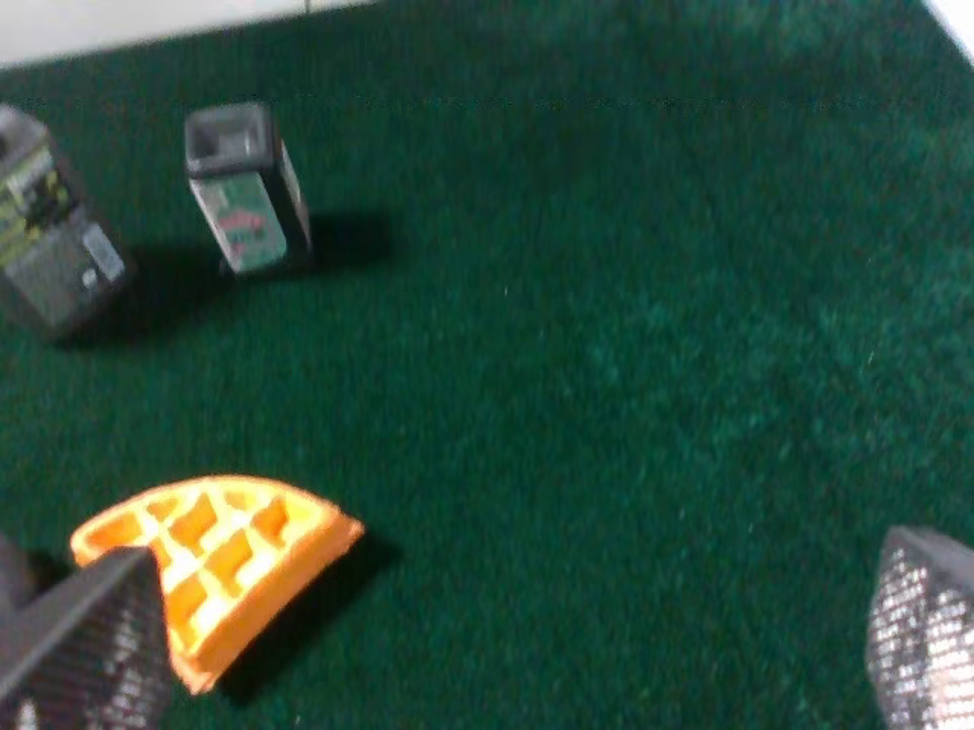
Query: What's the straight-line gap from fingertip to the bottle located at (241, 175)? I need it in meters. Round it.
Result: ~0.35 m.
